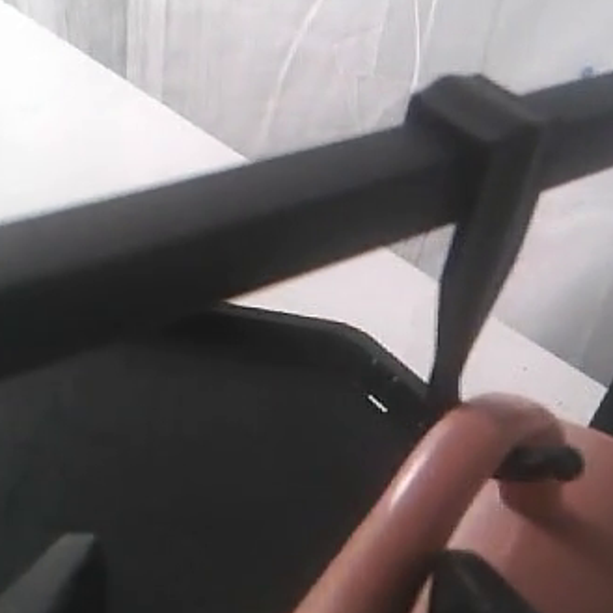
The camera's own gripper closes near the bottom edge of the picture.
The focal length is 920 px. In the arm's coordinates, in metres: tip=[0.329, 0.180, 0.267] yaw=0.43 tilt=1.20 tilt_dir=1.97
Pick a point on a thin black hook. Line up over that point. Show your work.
Thin black hook: pixel (537, 457)
Spot straight below the gripper: below the image
Error right in the image ≈ 0.035 m
Error up in the image ≈ 0.015 m
Image right, in the arm's axes = (cos(yaw), sin(yaw)) = (cos(0.43), sin(0.43)) = (0.909, 0.417)
Image up, in the arm's axes = (-sin(yaw), cos(yaw)) = (-0.417, 0.909)
Move = error right · image right + error up · image up = 0.035 · (0.909, 0.417) + 0.015 · (-0.417, 0.909) = (0.026, 0.028) m
Goal = tip + move = (0.329, 0.180) + (0.026, 0.028) = (0.355, 0.208) m
Distance to move = √(0.026² + 0.028²) = 0.038 m
Lined up before the move (within 0.02 m)? 0.038 ≥ 0.02, so no
